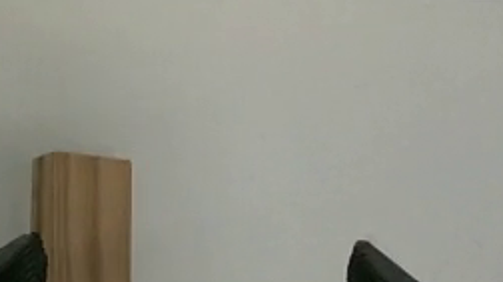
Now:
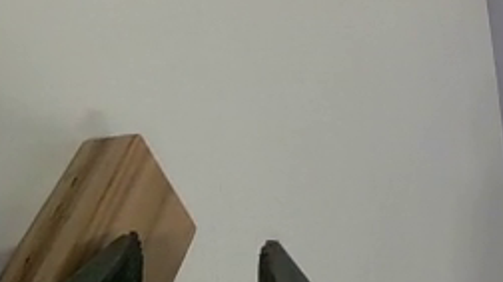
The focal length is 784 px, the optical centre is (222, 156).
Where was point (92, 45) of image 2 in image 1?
[159, 126]
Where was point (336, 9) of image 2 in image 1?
[410, 63]
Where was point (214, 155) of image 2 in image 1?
[266, 185]
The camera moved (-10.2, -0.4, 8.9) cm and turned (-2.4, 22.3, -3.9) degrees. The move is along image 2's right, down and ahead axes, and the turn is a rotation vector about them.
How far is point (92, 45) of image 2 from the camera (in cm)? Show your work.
Match in image 1: (159, 126)
Lens distortion: small
Corrected for the turn = (159, 126) rotated by (2.4, -22.3, 3.9) degrees = (-172, 71)
Parallax in x = -172 − 92 = -264 px
Pixels from centre = -172 − 222 = -394 px
Depth = (focal length × move right − pixels from centre × move ahead) ÷ parallax = (784 × (-10.2) − (-394) × 8.9) ÷ (-264) = (-7996.8 − (-3506.6)) ÷ (-264) = -4490.2 ÷ (-264) = 17.0 cm
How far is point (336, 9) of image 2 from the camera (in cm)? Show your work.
Match in image 1: (410, 63)
Lens distortion: small
Corrected for the turn = (410, 63) rotated by (2.4, -22.3, 3.9) degrees = (108, 34)
Parallax in x = 108 − 336 = -228 px
Pixels from centre = 108 − 222 = -114 px
Depth = (focal length × move right − pixels from centre × move ahead) ÷ parallax = (784 × (-10.2) − (-114) × 8.9) ÷ (-228) = (-7996.8 − (-1014.6)) ÷ (-228) = -6982.2 ÷ (-228) = 30.6 cm
